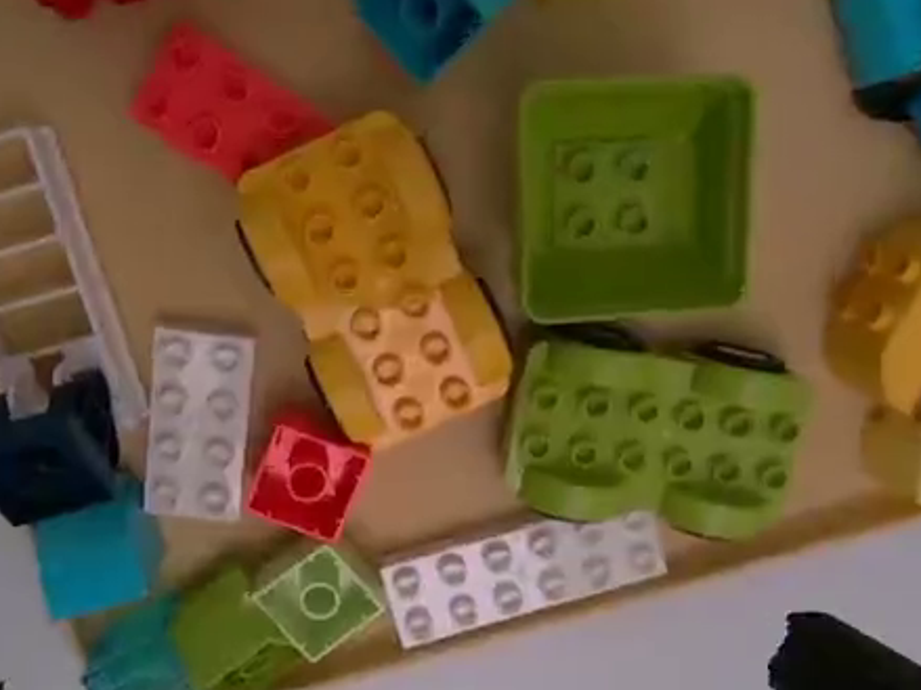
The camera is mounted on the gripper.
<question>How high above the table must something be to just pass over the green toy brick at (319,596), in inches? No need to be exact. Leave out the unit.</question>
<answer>1</answer>
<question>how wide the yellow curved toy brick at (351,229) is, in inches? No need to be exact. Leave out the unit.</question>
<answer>2</answer>
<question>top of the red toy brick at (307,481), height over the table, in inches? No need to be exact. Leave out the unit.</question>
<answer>1</answer>
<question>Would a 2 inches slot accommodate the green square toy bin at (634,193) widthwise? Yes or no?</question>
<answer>No</answer>
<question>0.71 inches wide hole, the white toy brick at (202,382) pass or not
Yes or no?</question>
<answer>No</answer>
